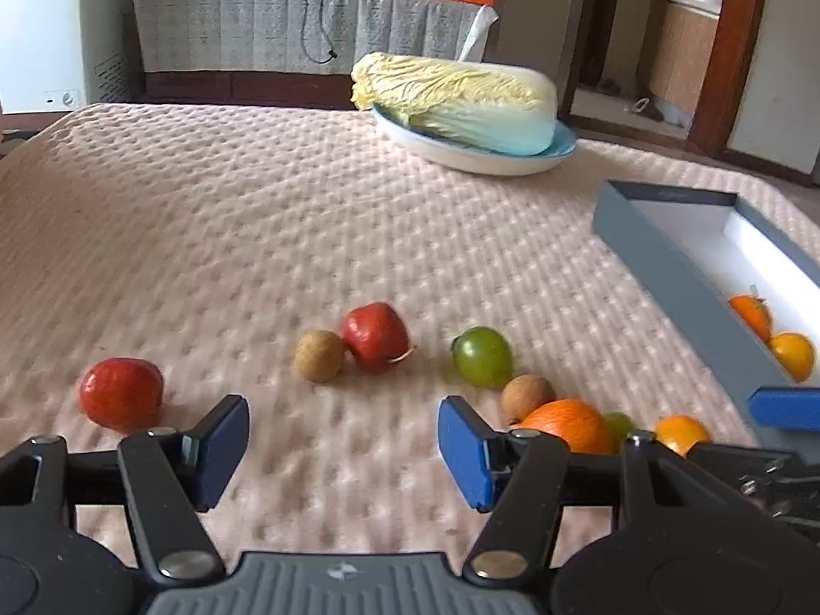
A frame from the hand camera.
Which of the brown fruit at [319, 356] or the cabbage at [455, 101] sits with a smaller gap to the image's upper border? the cabbage
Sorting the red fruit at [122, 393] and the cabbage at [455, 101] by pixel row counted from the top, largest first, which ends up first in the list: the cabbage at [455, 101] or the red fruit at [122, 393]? the red fruit
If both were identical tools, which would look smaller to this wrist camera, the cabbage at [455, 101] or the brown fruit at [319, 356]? the cabbage
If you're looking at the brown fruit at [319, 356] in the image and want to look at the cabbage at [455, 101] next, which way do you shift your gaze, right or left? right
